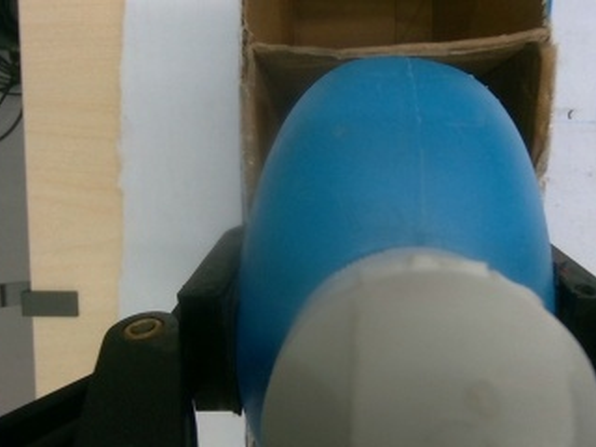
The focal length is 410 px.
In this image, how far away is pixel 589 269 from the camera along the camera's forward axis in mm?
283

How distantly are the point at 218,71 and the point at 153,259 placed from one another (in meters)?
0.15

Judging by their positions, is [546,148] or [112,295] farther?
[112,295]

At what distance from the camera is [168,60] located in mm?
303

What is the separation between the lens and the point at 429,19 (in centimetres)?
27.9

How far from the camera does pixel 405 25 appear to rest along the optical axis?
28.2 centimetres

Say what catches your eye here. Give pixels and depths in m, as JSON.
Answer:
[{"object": "white cap", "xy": [431, 358], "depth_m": 0.057}]

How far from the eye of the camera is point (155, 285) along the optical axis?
323 mm

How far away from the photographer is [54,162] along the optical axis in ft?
1.08

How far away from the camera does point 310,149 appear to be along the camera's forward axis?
0.294 feet

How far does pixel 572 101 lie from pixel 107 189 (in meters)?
0.36

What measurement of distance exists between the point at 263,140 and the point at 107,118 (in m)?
0.23

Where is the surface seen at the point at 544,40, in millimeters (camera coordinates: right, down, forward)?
(79, -58, 121)

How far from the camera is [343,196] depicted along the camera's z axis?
8.1 cm

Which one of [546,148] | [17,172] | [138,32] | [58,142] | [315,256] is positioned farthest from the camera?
[17,172]

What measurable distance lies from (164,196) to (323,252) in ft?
0.84

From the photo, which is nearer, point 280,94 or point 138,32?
point 280,94

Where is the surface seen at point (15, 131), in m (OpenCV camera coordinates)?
(-0.649, -0.214, 1.000)
